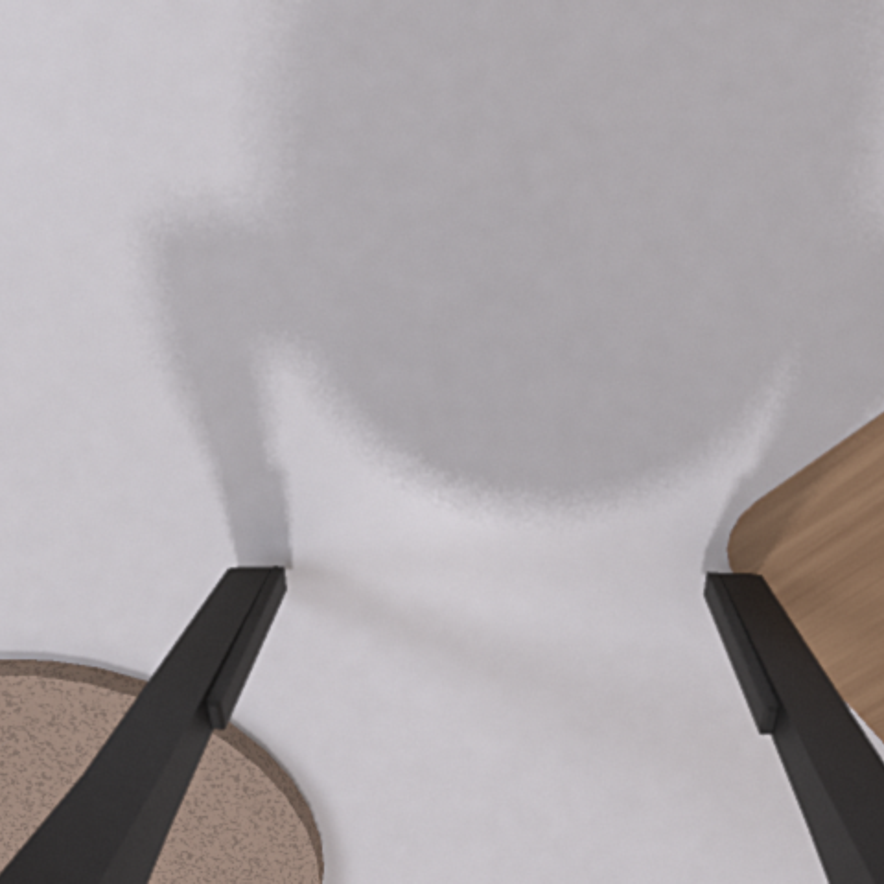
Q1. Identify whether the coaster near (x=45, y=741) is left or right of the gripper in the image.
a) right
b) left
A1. b) left

